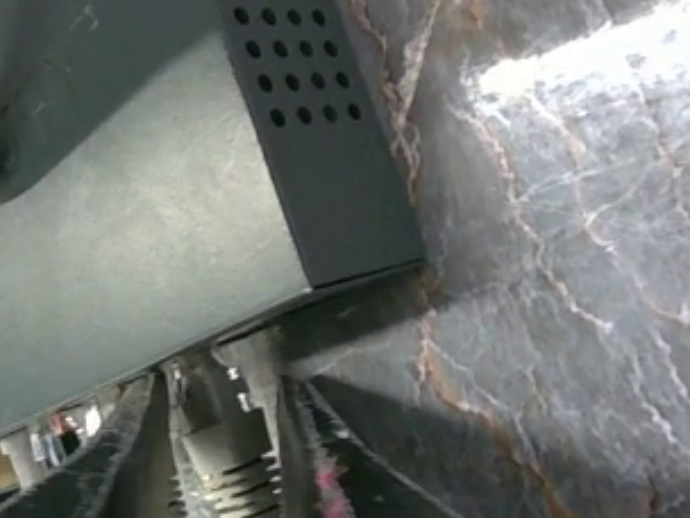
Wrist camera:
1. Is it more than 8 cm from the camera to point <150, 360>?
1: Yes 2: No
1
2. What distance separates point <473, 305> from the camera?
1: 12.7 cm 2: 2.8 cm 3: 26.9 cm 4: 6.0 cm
1
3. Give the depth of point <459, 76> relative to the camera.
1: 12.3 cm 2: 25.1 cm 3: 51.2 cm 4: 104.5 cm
1
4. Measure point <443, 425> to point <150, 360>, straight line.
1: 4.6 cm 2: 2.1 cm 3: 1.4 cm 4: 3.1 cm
1
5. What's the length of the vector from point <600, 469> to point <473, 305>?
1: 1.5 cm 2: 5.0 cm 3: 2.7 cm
3
